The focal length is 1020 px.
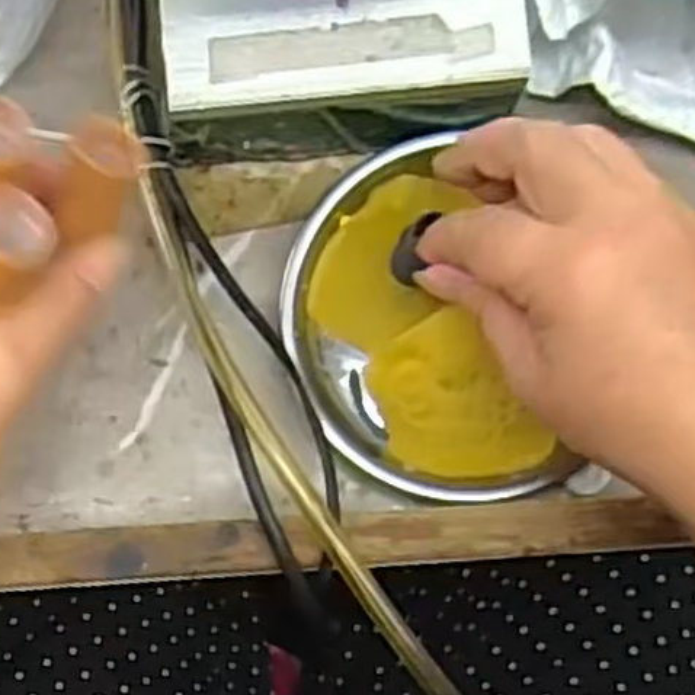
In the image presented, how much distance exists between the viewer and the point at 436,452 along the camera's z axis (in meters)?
0.385

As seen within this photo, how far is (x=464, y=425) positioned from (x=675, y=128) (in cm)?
13.2

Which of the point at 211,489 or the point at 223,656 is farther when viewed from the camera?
the point at 223,656

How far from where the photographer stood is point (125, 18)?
1.315ft

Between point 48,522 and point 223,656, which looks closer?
point 48,522

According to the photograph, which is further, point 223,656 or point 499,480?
point 223,656

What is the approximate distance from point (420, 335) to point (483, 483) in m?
0.059

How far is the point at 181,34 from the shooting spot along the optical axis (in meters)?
0.362

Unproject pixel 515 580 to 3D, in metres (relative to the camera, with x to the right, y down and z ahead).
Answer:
(0.078, 0.112, 0.494)

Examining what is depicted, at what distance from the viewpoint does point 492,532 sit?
14.38 inches

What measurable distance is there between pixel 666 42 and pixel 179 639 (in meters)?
0.321

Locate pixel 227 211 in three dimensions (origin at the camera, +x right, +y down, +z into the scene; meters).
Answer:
(-0.047, -0.050, 0.400)

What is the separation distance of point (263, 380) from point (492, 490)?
0.092 meters

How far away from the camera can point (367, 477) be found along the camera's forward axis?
0.383m

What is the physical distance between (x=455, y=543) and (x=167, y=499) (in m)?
0.106

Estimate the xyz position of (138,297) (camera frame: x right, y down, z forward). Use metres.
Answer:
(-0.080, -0.019, 0.389)

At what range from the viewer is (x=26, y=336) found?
0.897 ft

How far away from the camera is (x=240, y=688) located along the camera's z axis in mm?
515

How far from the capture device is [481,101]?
15.21 inches

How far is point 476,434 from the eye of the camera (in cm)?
38.9

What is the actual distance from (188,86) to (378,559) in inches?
6.80
